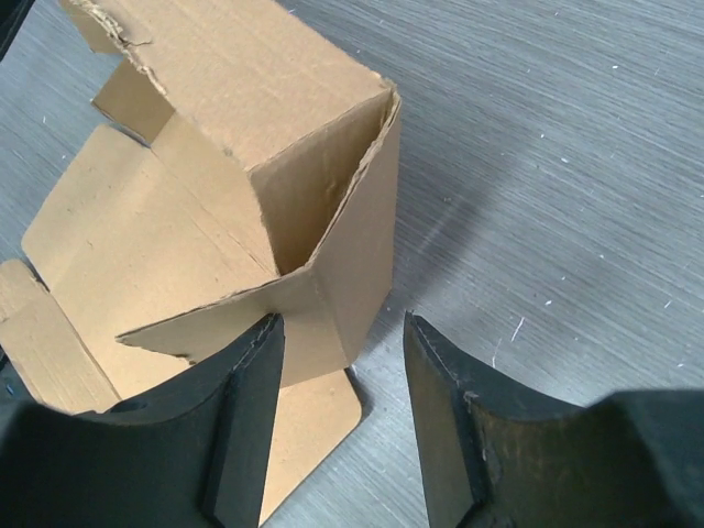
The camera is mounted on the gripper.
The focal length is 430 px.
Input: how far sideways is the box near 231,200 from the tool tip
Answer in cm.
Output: left: 9.2 cm
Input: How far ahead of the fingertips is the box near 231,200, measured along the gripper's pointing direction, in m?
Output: 0.188 m
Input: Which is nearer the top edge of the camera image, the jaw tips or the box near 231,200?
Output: the box near 231,200
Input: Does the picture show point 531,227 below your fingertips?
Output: no
